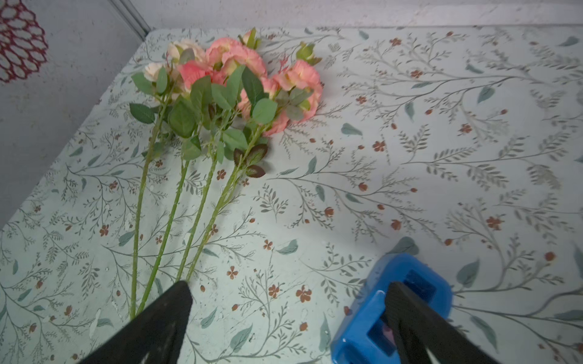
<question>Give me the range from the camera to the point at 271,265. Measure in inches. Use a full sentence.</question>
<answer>Along the camera's viewing axis, the point at 271,265 is 10in out.</answer>
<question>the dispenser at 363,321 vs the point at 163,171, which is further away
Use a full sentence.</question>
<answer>When the dispenser at 363,321 and the point at 163,171 are compared by camera distance, the farther is the point at 163,171.</answer>
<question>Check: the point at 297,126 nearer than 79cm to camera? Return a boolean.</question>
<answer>True</answer>
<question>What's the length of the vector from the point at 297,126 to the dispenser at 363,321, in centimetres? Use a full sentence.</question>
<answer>The dispenser at 363,321 lies at a distance from the point at 297,126 of about 25cm.</answer>
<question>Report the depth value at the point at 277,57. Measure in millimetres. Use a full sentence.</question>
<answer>The point at 277,57 is at a depth of 397mm.</answer>
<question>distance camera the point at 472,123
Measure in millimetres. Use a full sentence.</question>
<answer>The point at 472,123 is at a depth of 271mm.</answer>
